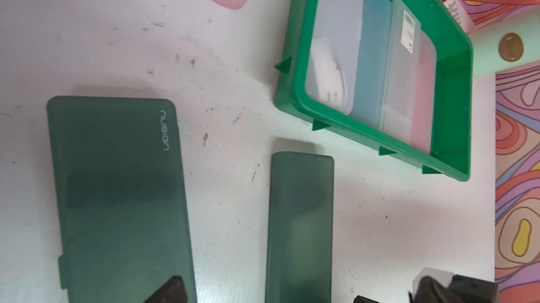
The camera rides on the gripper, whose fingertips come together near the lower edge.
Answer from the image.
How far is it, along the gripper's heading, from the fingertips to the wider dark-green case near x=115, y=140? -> approximately 7.9 cm
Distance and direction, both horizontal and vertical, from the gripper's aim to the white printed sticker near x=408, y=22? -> 17.0 cm to the right; 9.4 cm up
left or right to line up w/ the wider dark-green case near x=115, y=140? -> left
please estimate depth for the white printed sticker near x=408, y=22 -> approximately 36.9 cm
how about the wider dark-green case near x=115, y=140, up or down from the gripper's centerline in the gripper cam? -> up
